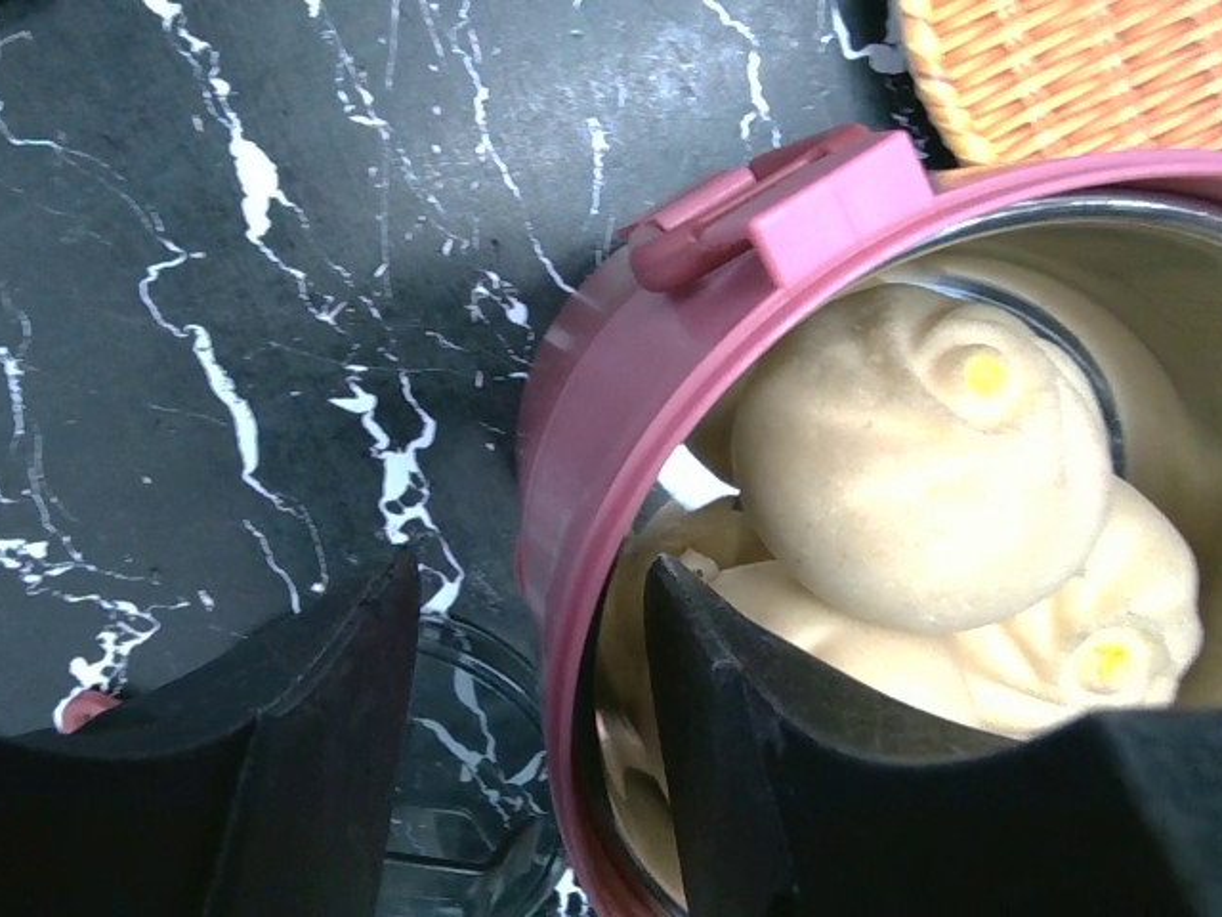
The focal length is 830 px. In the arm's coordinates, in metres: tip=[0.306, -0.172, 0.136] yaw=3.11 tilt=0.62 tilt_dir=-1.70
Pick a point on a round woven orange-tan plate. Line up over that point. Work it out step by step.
Round woven orange-tan plate: pixel (1053, 77)
Where the gripper would land: (527, 564)
Offset right in the picture ≈ 0.155 m
Offset up in the picture ≈ 0.103 m
Picture right, in the arm's axes = (cos(yaw), sin(yaw)) = (cos(3.11), sin(3.11)) = (-1.000, 0.032)
Picture up, in the arm's axes = (-sin(yaw), cos(yaw)) = (-0.032, -1.000)
Move = offset right * picture right + offset up * picture up = 0.155 * (-1.000, 0.032) + 0.103 * (-0.032, -1.000) = (-0.158, -0.098) m
Goal = tip + move = (0.306, -0.172) + (-0.158, -0.098) = (0.148, -0.270) m
Length of the move = sqrt((-0.158)^2 + (-0.098)^2) = 0.186 m
Lined up to begin with (within 0.02 m)? 0.186 >= 0.02, so no
